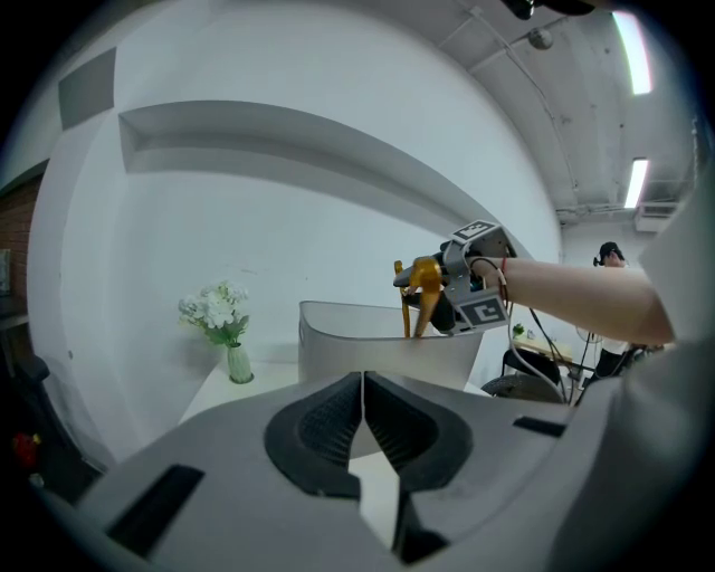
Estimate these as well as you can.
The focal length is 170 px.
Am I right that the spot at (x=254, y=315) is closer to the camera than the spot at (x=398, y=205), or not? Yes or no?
Yes
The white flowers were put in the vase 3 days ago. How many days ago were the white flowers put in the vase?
3 days ago
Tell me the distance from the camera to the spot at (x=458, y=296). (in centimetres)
18.4 centimetres
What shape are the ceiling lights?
Long, thin rectangles
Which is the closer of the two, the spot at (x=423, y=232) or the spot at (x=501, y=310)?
The spot at (x=501, y=310)
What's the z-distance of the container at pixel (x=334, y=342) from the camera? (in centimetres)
18.3 centimetres
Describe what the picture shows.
A wide-angle view from a gripper with black fingers shows a pale bin and a vase of white flowers against a white wall, while an arm with another gripper attached reaches over the bin.
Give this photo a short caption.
Gripper reaching over a pale bin
